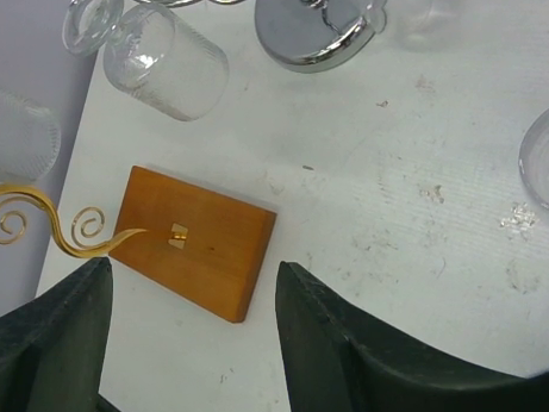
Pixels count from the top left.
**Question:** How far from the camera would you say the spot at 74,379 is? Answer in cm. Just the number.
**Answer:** 10

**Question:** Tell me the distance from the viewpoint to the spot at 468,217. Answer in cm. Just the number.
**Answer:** 44

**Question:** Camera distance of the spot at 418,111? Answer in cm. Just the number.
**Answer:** 47

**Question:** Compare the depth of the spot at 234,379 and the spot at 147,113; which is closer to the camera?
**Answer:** spot at 234,379

